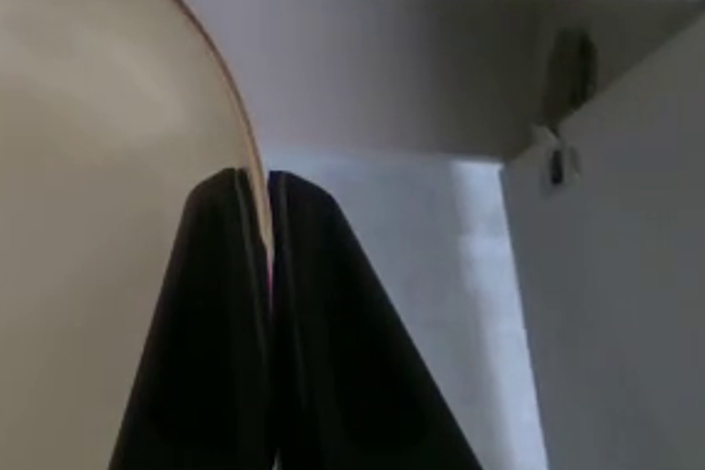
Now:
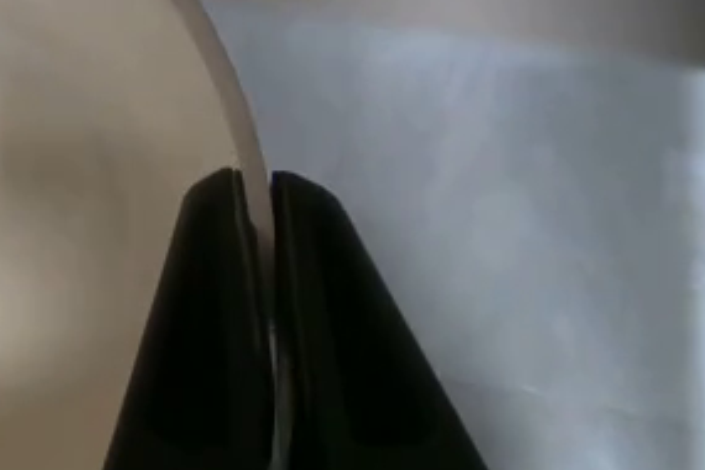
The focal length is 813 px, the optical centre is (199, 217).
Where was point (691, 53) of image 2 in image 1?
[437, 148]
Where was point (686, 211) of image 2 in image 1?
[465, 280]
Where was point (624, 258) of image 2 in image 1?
[423, 324]
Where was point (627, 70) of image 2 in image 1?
[404, 170]
